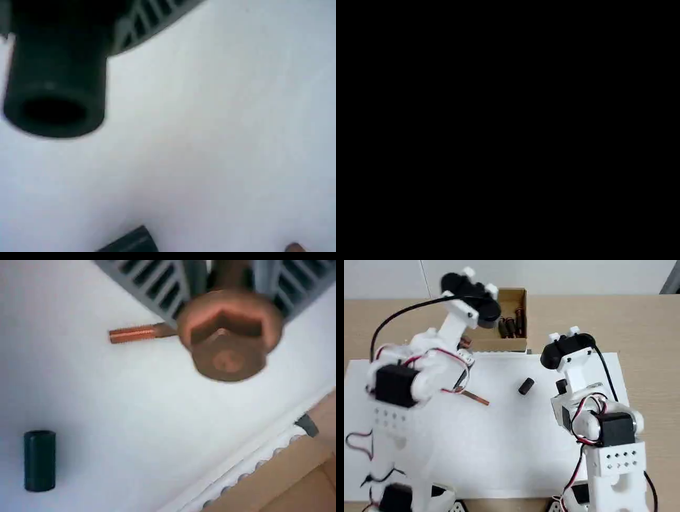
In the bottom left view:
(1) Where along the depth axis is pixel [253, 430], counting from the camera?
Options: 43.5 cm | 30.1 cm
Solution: 30.1 cm
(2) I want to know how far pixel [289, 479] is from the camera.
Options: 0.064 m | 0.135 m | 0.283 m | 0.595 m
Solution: 0.283 m
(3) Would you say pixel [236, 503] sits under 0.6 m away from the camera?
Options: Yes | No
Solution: Yes
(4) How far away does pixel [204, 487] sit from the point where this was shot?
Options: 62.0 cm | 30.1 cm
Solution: 30.1 cm
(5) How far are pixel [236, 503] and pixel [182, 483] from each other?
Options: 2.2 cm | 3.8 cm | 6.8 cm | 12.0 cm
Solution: 6.8 cm
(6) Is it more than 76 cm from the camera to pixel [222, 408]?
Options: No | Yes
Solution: No
